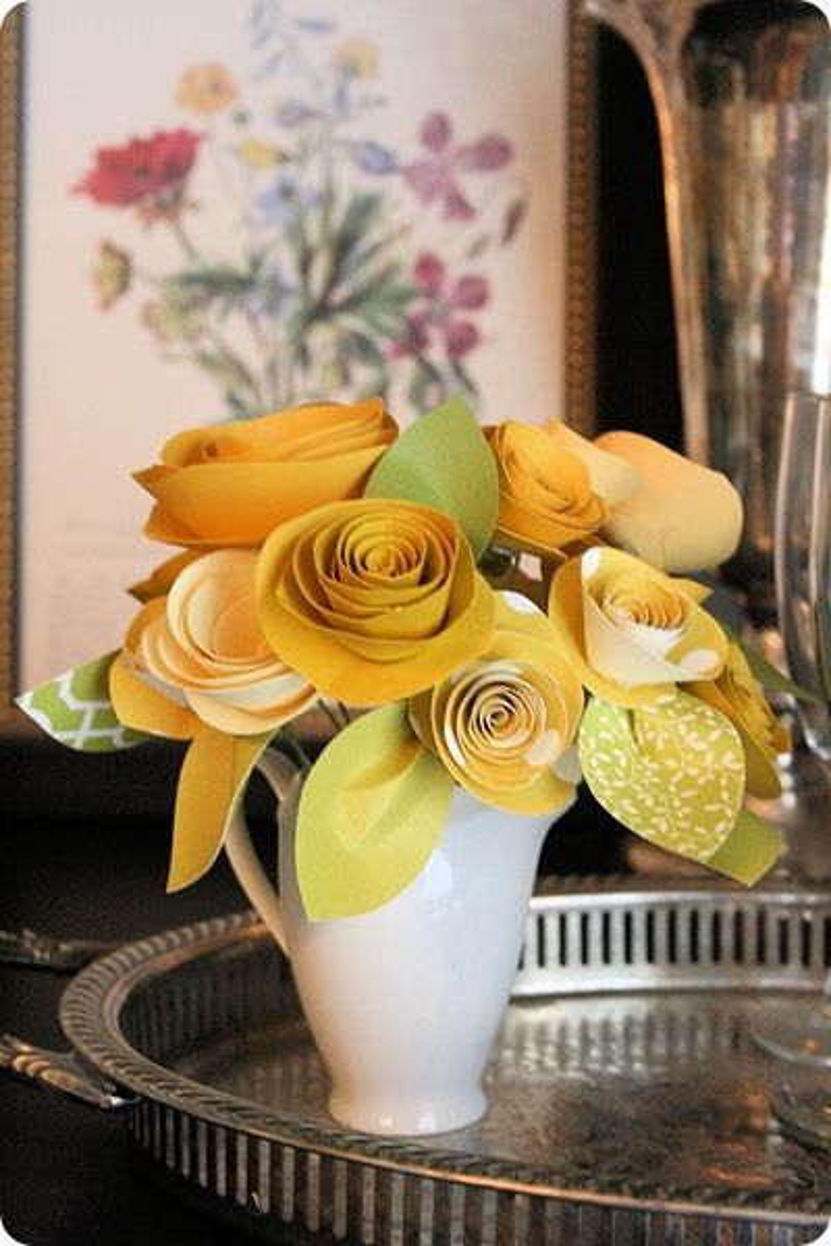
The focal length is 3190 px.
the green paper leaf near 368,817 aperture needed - 0.042 metres
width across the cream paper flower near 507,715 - 0.064 metres
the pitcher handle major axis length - 0.066 metres
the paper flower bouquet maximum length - 0.223 metres
